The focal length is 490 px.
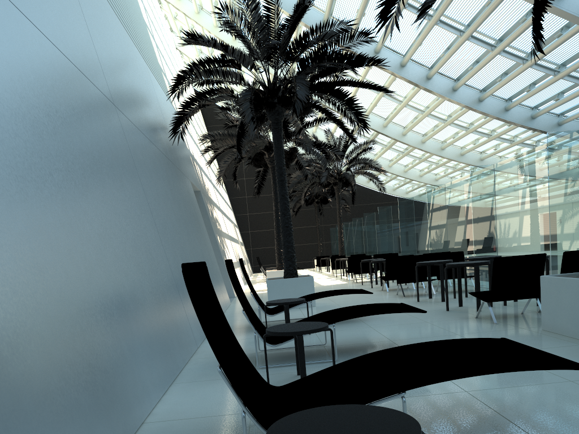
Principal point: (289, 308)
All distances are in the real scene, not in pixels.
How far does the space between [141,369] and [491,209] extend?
8.80 metres

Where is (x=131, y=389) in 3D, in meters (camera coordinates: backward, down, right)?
(-3.64, 0.59, -1.17)

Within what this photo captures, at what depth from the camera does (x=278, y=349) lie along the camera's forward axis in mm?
6005

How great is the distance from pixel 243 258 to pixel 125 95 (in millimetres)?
21050

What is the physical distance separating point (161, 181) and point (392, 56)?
38.4 ft

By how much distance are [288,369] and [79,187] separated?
2515 millimetres

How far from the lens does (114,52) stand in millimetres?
7433

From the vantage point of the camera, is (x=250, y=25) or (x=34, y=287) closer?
(x=34, y=287)

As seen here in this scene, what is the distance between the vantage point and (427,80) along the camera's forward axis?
1635cm

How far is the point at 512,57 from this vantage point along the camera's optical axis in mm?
13555

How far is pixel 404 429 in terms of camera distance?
5.64 feet

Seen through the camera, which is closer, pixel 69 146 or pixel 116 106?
pixel 69 146

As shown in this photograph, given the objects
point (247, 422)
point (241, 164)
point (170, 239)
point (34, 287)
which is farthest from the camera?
point (241, 164)

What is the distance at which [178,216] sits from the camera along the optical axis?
8.67 meters

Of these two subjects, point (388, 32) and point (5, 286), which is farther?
point (388, 32)

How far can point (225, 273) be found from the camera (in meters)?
14.7

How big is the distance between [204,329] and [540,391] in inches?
101

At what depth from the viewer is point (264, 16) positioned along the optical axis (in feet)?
30.9

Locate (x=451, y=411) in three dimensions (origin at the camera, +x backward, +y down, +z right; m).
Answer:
(-3.35, 0.70, 1.10)

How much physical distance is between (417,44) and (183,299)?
40.1 feet

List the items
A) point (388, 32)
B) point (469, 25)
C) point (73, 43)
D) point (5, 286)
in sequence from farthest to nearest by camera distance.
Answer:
point (388, 32), point (469, 25), point (73, 43), point (5, 286)

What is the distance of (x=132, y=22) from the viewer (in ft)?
35.6

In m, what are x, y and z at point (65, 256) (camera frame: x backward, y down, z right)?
(-3.21, -0.34, -1.46)
